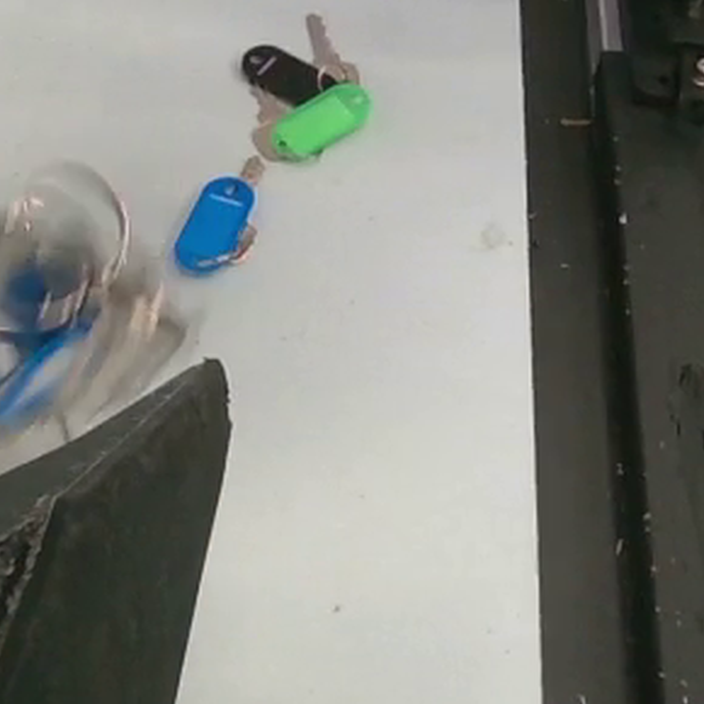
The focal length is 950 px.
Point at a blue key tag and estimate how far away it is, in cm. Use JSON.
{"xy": [205, 246], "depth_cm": 38.6}
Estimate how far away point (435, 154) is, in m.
0.43
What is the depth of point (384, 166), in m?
0.43
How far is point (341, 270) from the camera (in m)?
0.40
